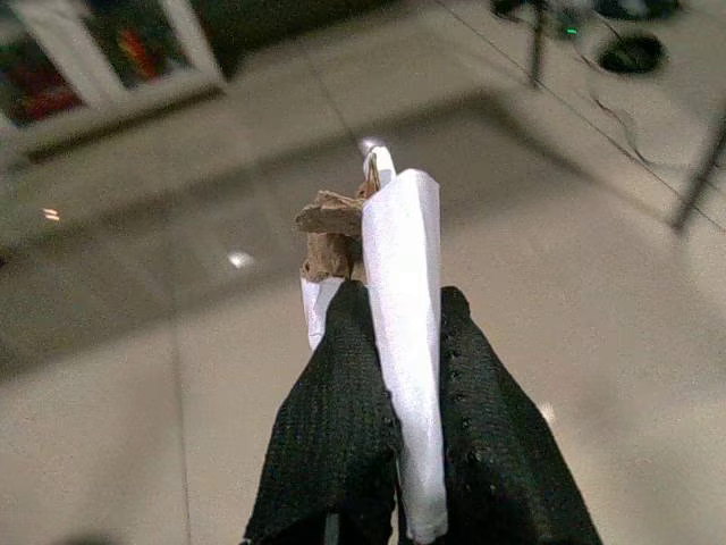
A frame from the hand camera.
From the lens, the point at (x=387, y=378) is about 6.8 cm away.
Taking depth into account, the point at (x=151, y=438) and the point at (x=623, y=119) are 123.3 cm apart.
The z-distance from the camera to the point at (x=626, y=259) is 86.8 cm.
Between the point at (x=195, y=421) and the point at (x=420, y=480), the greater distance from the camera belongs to the point at (x=195, y=421).
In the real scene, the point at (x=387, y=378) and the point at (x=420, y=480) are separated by 1.4 cm, point to point.
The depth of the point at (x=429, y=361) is 6.9 cm.
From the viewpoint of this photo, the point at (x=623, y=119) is 107.6 cm away.
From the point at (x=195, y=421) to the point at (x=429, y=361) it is 88.5 cm.
